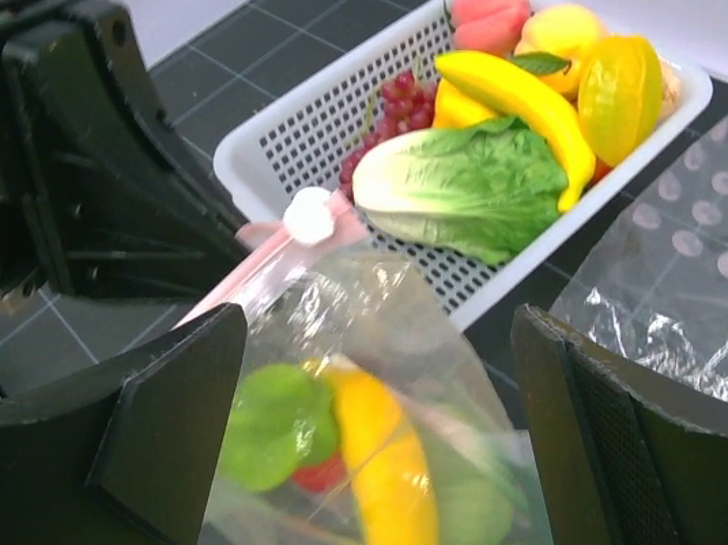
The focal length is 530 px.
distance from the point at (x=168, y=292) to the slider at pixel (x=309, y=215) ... 8 centimetres
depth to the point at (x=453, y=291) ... 45 centimetres
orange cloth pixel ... can't see any orange cloth
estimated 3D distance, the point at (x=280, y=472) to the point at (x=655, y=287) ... 34 centimetres
